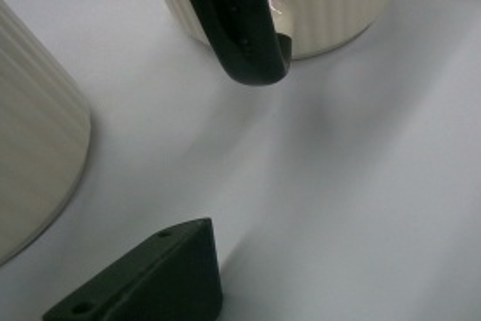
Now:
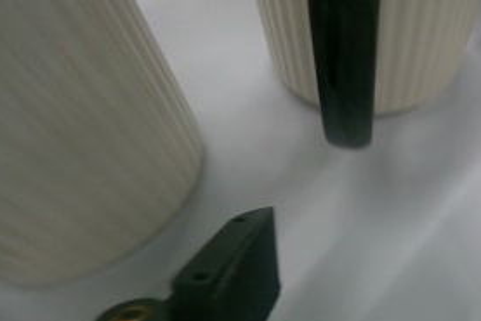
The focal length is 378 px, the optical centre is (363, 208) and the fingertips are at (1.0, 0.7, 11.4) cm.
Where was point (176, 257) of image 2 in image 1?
[72, 266]
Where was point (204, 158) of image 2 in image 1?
[94, 133]
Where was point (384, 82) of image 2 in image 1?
[302, 20]
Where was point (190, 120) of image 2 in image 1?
[67, 88]
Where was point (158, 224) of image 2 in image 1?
[41, 219]
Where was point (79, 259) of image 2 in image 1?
out of view
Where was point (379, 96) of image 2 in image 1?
[298, 36]
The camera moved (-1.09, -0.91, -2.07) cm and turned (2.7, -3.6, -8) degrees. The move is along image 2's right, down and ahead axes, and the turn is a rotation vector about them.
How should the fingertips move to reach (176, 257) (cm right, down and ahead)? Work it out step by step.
Match in image 1: (72, 266)
Lens distortion: small
Corrected for the turn = (72, 266) rotated by (-2.7, 3.6, 8) degrees = (100, 243)
Parallax in x = 100 - 176 = -76 px
Pixels from centre = 100 - 363 = -263 px
Depth = (focal length * move right - pixels from centre * move ahead) / parallax = (378 * (-1.09) - (-263) * (-2.07)) / (-76) = (-412.02 - 544.41) / (-76) = -956.43 / (-76) = 12.6 cm
Right of the camera = (x - centre x) * depth / focal length = (176 - 363) * 12.6 / 378 = -6.2 cm
Down from the camera = (y - centre y) * depth / focal length = (257 - 208) * 12.6 / 378 = 1.6 cm
From the fingertips = (right, down, depth) - fingertips = (-6.2, 1.6, 12.6) - (1.0, 0.7, 11.4) = (-7.2, 0.9, 1.2) cm
Between the fingers? no
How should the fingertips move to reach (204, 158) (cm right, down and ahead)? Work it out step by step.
Match in image 1: (94, 133)
Lens distortion: small
Corrected for the turn = (94, 133) rotated by (-2.7, 3.6, 8) degrees = (142, 121)
Parallax in x = 142 - 204 = -62 px
Pixels from centre = 142 - 363 = -221 px
Depth = (focal length * move right - pixels from centre * move ahead) / parallax = (378 * (-1.09) - (-221) * (-2.07)) / (-62) = (-412.02 - 457.47) / (-62) = -869.49 / (-62) = 14.0 cm
Right of the camera = (x - centre x) * depth / focal length = (204 - 363) * 14.0 / 378 = -5.9 cm
Down from the camera = (y - centre y) * depth / focal length = (158 - 208) * 14.0 / 378 = -1.9 cm
From the fingertips = (right, down, depth) - fingertips = (-5.9, -1.9, 14.0) - (1.0, 0.7, 11.4) = (-6.9, -2.6, 2.6) cm
Between the fingers? no
